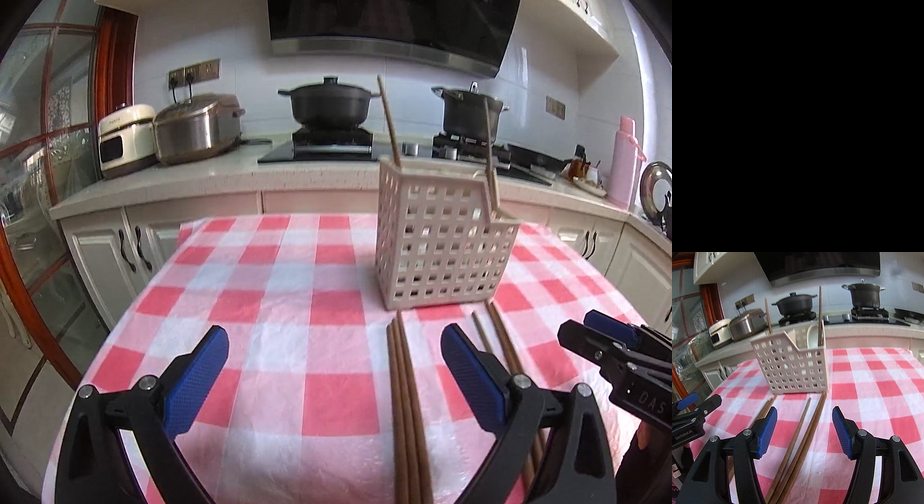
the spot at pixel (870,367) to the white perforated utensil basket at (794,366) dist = 22.9 centimeters
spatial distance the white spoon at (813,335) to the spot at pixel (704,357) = 110.8 centimeters
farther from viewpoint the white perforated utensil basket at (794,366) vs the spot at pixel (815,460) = the white perforated utensil basket at (794,366)
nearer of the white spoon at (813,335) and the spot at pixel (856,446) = the spot at pixel (856,446)
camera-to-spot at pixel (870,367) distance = 30.5 centimeters
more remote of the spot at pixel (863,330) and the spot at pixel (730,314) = the spot at pixel (730,314)
